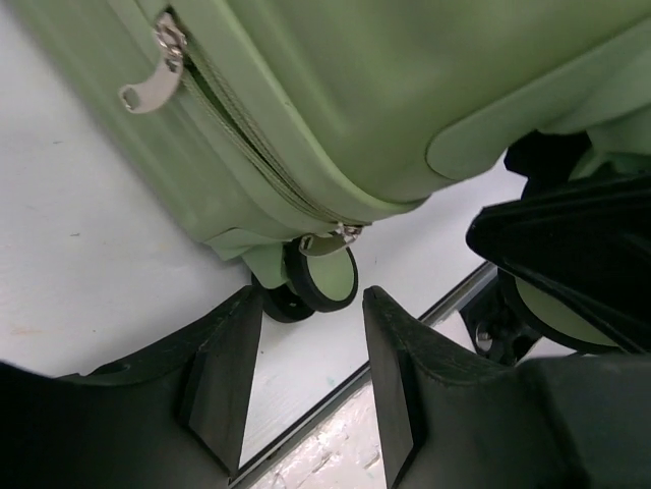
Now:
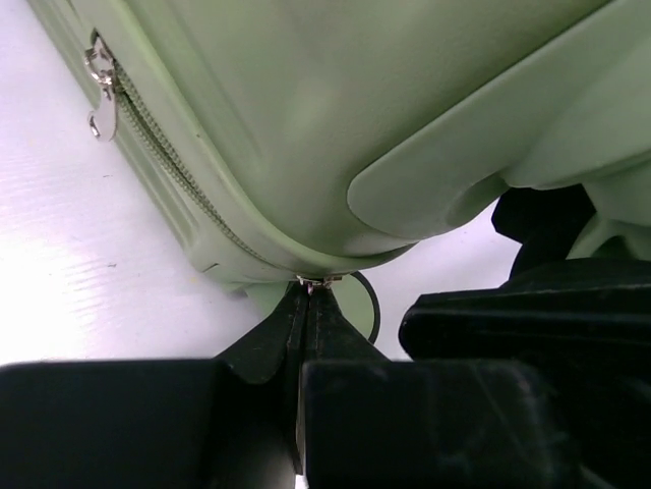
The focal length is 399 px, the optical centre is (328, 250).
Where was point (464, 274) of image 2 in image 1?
[398, 232]
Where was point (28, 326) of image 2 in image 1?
out of view
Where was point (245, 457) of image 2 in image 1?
on the gripper
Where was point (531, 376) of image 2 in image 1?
on the gripper
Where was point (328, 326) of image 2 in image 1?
on the gripper
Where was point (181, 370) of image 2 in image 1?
on the gripper
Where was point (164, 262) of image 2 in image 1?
[128, 229]
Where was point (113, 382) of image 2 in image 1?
on the gripper
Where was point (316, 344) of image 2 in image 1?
moved
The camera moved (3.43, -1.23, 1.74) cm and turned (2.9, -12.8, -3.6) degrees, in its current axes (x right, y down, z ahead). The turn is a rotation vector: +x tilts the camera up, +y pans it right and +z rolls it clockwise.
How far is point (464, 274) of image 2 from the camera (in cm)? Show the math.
Match in image 1: (398, 232)
Lens distortion: small
Without the rotation = (398, 232) rotated by (-2.9, 12.8, 3.6) degrees = (496, 259)
Disparity in x = 496 - 464 = 32 px
Pixels from centre = 496 - 328 = 168 px
Depth = (focal length · move right - pixels from centre · move ahead) / disparity = (399 · 3.43 - 168 · 1.74) / 32 = (1368.57 - 292.32) / 32 = 1076.25 / 32 = 33.6 cm
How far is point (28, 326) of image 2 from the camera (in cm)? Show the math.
Match in image 1: out of view, so can't triangulate
Depth by eye ≈ 19.4 cm
